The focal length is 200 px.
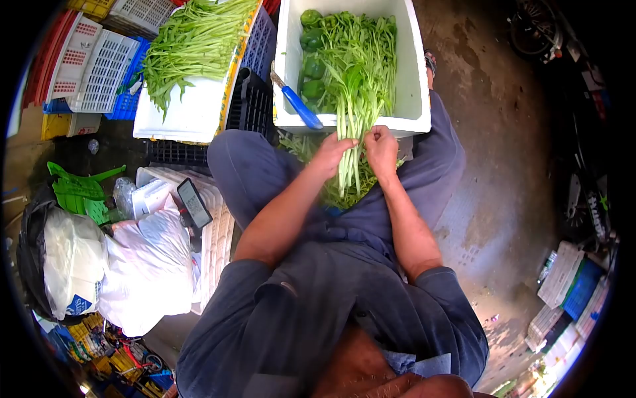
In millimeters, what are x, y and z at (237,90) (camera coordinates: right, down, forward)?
(-232, -308, 534)

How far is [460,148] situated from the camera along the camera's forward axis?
42.4cm

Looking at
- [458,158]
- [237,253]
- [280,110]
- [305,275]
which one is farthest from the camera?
[280,110]

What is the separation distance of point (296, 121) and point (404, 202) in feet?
1.114

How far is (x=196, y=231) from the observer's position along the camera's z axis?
0.703 metres

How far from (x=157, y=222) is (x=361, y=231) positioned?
684 millimetres

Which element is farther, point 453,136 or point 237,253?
point 453,136

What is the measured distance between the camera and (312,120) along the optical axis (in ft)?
1.641

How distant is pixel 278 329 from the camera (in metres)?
0.181

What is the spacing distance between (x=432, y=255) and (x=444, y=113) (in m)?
0.460

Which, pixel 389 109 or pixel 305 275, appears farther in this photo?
pixel 389 109

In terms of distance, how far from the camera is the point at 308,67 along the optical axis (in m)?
0.665

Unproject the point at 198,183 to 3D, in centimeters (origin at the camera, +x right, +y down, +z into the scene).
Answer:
(-43.8, -3.2, 68.9)

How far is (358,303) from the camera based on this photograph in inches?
8.75

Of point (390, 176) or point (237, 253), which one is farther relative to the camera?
point (390, 176)

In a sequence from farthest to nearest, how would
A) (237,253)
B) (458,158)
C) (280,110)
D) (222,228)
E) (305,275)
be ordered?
(222,228), (280,110), (458,158), (237,253), (305,275)

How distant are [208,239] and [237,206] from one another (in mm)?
333

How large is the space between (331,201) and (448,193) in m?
0.412

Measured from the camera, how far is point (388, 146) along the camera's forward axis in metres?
0.411

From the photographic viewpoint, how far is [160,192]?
0.619 metres

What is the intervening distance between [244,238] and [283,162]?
219 mm

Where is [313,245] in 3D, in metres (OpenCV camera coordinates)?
(0.000, 0.103, 0.380)

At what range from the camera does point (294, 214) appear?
404 millimetres
